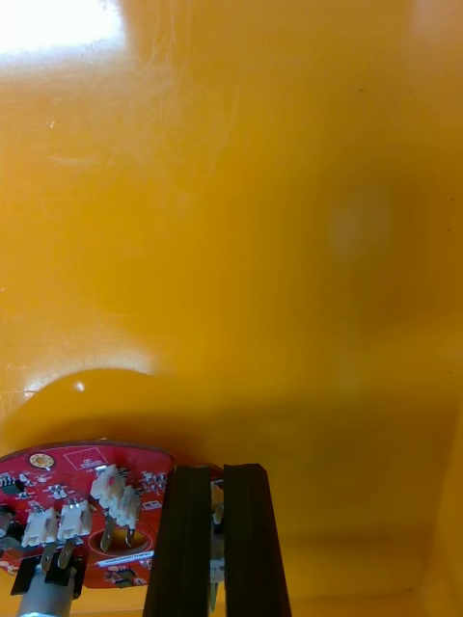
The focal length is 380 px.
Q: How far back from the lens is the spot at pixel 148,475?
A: roughly 10.3 centimetres
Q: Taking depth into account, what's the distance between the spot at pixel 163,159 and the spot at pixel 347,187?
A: roughly 4.3 centimetres
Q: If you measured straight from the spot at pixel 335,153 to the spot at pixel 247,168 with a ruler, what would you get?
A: roughly 2.0 centimetres
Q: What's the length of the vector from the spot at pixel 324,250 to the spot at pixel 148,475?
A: roughly 7.6 centimetres
